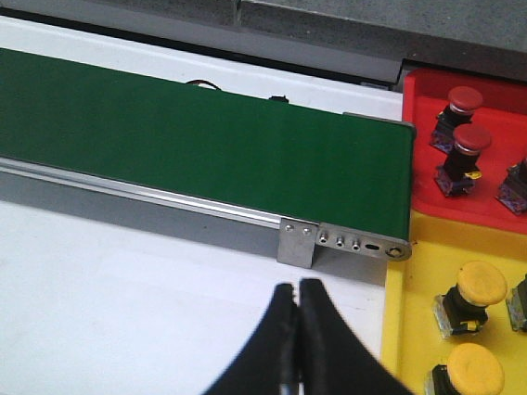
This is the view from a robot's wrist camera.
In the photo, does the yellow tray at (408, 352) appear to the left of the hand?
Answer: no
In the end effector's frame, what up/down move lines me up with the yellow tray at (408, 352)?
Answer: 194 millimeters down
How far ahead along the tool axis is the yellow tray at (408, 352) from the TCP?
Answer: 221 millimeters
